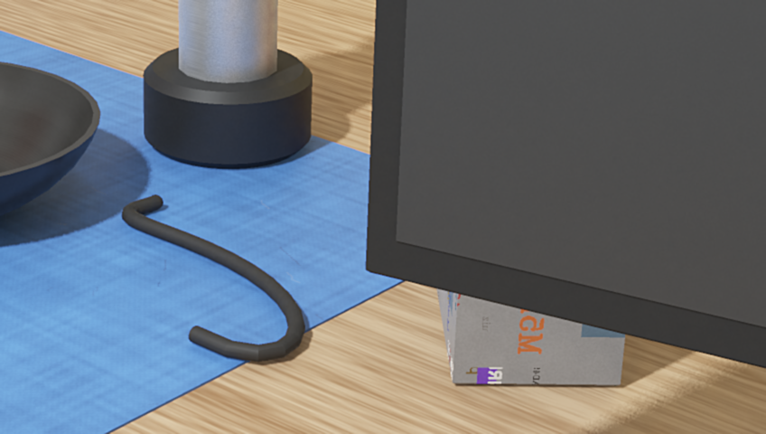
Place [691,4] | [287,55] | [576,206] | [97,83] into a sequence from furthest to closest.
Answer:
[97,83]
[287,55]
[576,206]
[691,4]

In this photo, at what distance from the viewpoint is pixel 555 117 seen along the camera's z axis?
47.8 cm

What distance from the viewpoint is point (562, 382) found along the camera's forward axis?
65.1 cm

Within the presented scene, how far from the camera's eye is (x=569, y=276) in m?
0.493

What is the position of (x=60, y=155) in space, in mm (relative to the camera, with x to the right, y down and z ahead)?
(-123, -24, 730)

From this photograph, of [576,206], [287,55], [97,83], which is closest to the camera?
[576,206]

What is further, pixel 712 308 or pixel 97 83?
pixel 97 83

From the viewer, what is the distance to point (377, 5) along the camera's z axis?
49.0cm

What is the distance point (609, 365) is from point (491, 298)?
6.07 inches

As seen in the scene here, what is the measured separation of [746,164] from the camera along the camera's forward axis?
0.460m

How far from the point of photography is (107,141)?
0.841m

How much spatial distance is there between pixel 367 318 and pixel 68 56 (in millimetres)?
311

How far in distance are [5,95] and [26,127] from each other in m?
0.020

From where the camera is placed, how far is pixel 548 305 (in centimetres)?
49.9

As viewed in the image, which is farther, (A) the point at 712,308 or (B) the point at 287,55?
(B) the point at 287,55

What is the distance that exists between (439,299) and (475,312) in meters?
0.065

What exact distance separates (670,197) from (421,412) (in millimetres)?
185

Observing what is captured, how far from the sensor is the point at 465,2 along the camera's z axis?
18.82 inches

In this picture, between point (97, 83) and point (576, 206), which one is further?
point (97, 83)

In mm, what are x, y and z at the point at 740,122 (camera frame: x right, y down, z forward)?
(86, -23, 457)

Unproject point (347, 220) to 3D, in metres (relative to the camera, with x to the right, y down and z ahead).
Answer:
(-0.014, 0.001, 0.773)

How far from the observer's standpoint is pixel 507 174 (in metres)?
0.490

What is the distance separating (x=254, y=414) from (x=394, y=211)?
143mm
